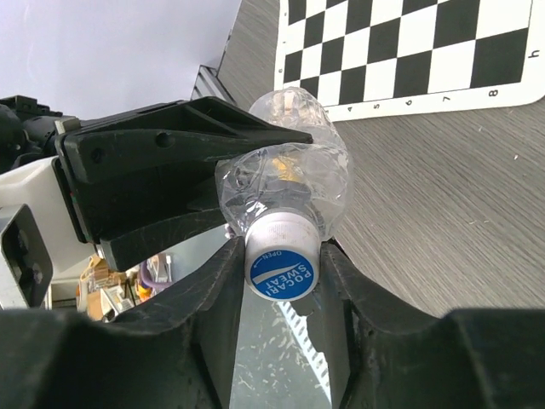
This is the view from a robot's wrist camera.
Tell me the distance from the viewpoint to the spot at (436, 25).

Maybe 11.7 inches.

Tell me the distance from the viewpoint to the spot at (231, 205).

Maybe 7.2 inches.

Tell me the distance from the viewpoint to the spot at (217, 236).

Maybe 25.3 inches.

